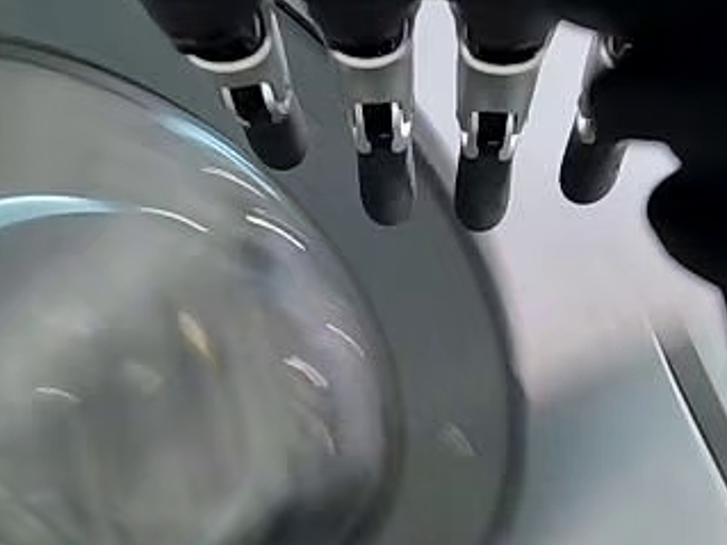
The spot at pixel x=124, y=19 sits 10 inches from the camera.
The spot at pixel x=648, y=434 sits 13 inches from the camera.
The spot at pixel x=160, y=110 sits 10 inches from the camera.
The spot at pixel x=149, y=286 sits 11 inches from the camera.
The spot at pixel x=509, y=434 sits 11 inches from the camera.
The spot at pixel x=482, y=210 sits 7 inches from the camera.
